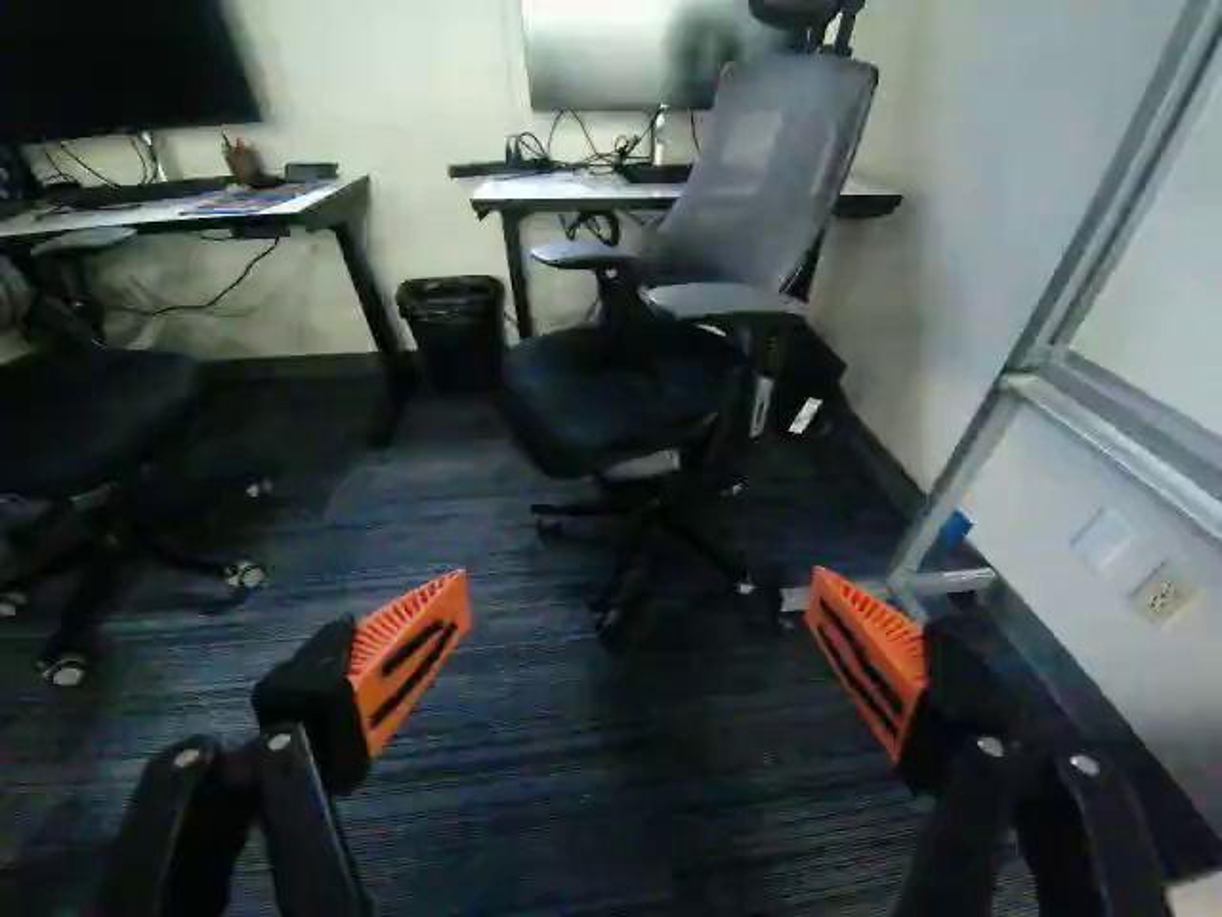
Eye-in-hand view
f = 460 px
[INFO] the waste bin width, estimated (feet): 1.1
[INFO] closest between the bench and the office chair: office chair
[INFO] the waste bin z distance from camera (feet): 5.8
